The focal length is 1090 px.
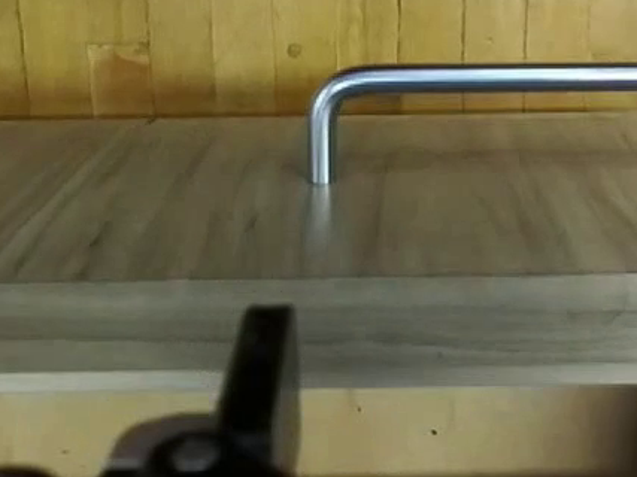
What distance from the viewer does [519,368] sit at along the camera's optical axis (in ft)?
0.737

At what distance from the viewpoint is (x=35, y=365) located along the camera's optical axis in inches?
9.10

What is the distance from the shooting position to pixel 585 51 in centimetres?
98.9

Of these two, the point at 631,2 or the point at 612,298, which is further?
the point at 631,2

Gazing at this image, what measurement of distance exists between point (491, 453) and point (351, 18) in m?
0.696

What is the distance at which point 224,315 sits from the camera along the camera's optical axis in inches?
8.87

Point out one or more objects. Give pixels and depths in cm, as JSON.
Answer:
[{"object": "metal bar handle", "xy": [518, 81], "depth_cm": 28.9}]

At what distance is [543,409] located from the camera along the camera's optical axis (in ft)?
1.129

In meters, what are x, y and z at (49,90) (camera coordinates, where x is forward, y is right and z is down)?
(1.020, -0.247, -0.137)

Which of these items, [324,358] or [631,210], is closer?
[324,358]

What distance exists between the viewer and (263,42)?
3.279 feet

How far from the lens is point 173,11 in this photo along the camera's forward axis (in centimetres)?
99.5

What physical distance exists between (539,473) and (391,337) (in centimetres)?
15.0

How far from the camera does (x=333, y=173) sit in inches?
11.61

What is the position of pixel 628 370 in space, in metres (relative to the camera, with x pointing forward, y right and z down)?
(0.224, 0.065, 0.028)

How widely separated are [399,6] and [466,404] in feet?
2.273

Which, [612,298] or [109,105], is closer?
[612,298]

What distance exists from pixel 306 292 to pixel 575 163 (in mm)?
117
